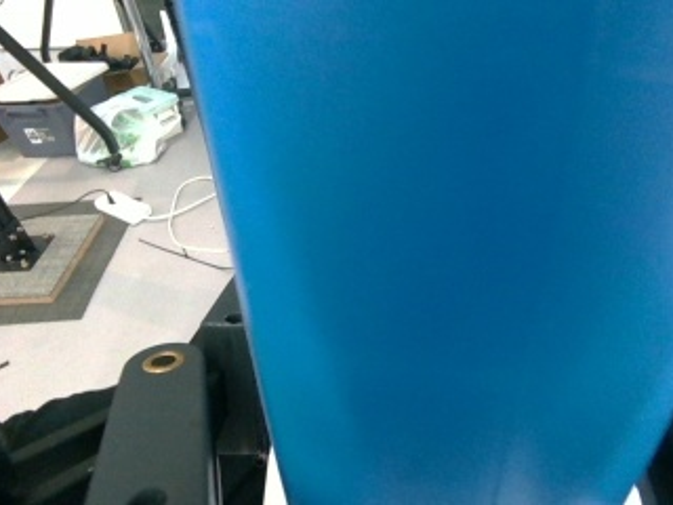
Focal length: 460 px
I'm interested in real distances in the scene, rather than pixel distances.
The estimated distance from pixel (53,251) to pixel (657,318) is 75.6 inches.
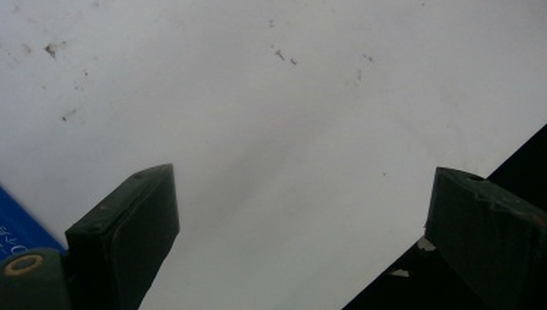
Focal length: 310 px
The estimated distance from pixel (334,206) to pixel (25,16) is 9.0 inches.
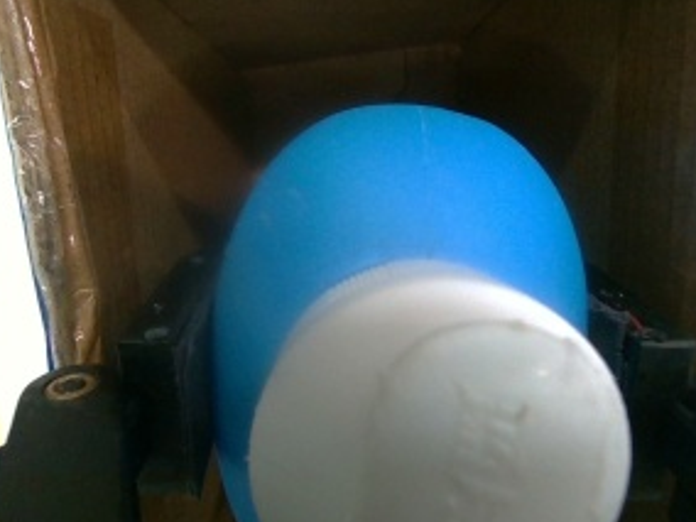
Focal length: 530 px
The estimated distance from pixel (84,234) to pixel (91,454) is 1.3 inches.
